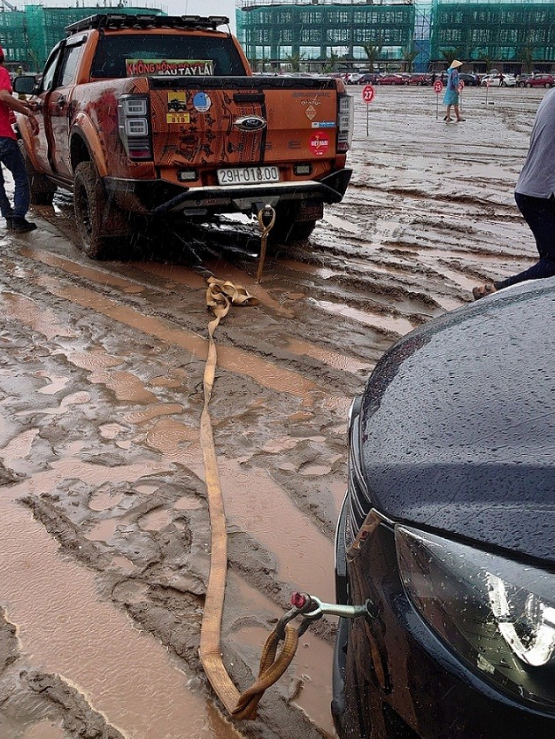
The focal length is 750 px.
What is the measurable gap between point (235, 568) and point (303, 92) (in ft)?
14.8

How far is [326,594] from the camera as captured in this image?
253cm

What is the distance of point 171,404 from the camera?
3.86 metres

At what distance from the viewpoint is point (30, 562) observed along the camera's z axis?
2663 mm

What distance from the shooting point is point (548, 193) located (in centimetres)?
450

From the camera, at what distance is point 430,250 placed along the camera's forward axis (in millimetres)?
6685

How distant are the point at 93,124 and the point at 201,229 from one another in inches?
79.3

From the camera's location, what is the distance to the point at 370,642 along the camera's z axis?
4.90 ft

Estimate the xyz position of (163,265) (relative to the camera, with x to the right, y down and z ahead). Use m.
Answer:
(-1.02, -0.93, 6.61)

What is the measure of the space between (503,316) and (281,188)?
4160mm

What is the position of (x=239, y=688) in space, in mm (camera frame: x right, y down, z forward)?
(-109, 905, 2136)

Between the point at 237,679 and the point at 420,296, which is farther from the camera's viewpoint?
the point at 420,296

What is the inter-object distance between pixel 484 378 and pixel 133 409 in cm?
237

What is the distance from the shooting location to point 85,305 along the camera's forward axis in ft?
18.0

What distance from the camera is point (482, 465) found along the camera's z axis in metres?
1.44

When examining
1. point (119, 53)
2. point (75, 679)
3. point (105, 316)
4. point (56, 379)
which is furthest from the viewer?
point (119, 53)

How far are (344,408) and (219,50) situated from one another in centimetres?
489

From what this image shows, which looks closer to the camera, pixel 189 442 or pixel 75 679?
pixel 75 679

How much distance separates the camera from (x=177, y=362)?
441cm

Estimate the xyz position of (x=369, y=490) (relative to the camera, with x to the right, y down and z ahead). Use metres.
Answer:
(0.20, 0.26, 1.59)

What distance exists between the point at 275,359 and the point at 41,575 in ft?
7.05

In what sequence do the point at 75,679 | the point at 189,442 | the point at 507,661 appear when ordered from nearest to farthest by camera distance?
the point at 507,661 → the point at 75,679 → the point at 189,442

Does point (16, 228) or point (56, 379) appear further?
point (16, 228)
